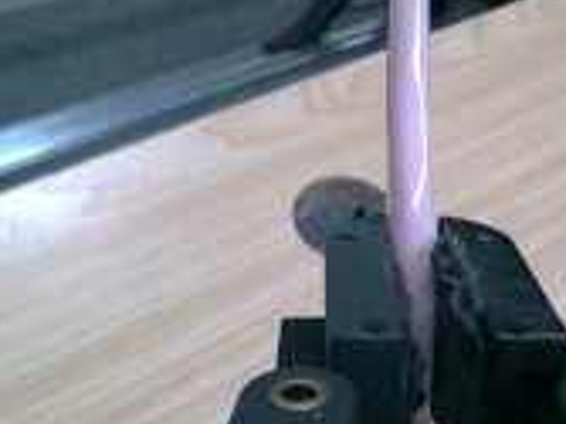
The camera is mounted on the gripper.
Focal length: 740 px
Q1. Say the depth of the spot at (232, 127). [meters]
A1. about 0.359 meters

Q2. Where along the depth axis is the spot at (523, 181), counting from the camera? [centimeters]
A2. about 35.7 centimeters

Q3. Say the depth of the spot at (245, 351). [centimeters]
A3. about 27.8 centimeters

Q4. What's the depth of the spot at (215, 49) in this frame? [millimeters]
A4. about 1420 millimeters

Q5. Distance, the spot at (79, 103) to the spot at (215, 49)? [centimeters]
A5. about 28.5 centimeters

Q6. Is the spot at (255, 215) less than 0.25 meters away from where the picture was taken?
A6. no

